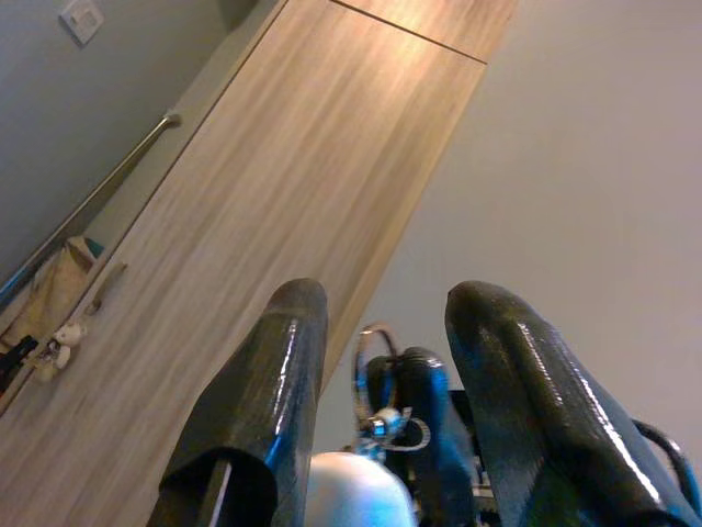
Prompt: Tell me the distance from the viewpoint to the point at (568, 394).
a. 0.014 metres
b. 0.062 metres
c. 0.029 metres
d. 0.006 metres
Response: b

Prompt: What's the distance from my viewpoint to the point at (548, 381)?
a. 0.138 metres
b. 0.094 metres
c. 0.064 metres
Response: c

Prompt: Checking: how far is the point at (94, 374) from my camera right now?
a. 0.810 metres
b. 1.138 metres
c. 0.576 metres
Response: a

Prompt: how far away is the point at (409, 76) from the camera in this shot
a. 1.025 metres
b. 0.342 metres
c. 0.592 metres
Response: a

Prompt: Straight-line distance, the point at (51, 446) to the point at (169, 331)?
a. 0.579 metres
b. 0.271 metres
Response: b

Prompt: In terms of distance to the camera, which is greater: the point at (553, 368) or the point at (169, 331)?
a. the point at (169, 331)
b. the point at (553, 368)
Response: a

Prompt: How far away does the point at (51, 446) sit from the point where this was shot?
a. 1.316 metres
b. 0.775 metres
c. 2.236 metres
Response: b

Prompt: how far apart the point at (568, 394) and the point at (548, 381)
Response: 0.003 metres

